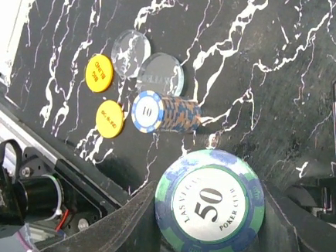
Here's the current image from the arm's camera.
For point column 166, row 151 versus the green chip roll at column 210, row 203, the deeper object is point column 166, row 151.
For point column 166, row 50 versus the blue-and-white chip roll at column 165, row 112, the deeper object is point column 166, row 50.
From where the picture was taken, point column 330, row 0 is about 28.4cm away.
